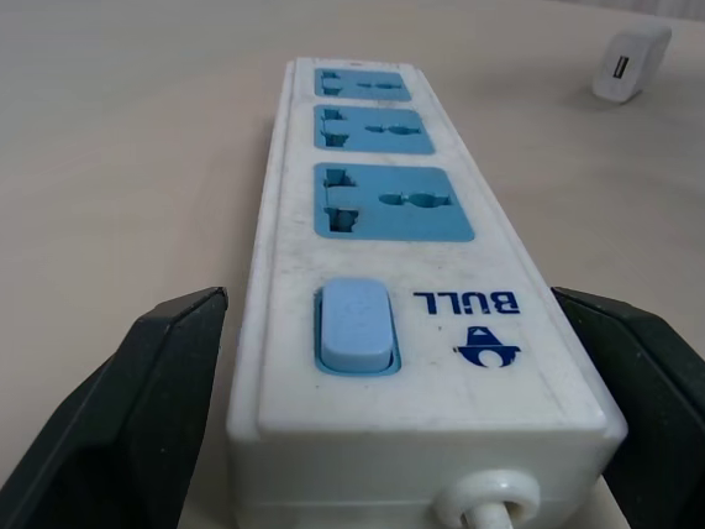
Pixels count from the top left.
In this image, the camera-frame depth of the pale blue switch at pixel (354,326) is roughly 75 millimetres.
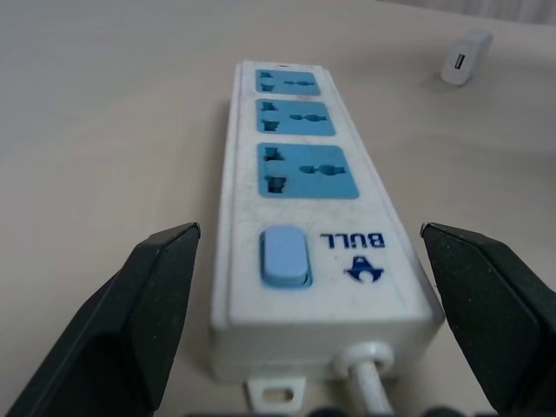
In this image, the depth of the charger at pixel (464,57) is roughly 270 millimetres.
